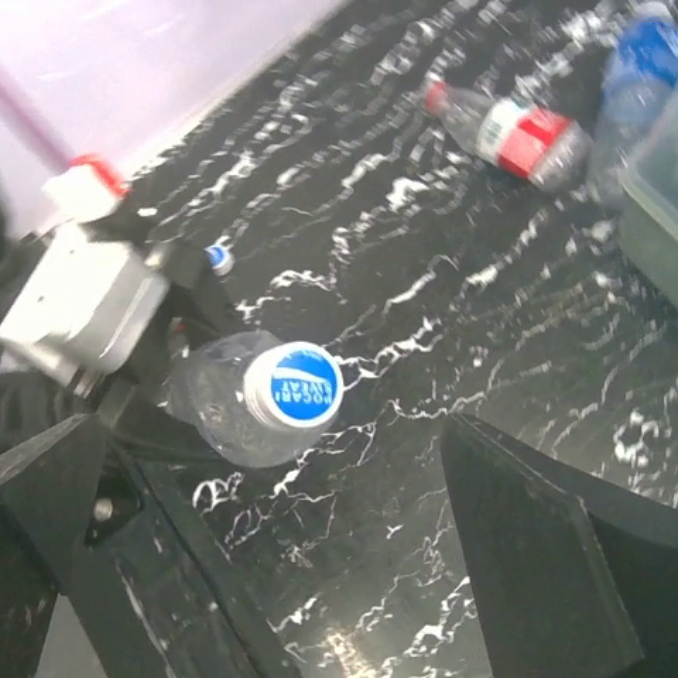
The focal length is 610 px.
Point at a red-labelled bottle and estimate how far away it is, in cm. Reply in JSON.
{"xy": [513, 133], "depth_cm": 55.6}
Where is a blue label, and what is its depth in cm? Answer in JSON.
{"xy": [305, 389], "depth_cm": 20.6}
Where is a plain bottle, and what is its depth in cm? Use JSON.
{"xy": [254, 389], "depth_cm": 21.5}
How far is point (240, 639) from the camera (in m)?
0.521
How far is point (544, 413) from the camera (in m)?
0.512
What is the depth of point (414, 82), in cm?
66.8
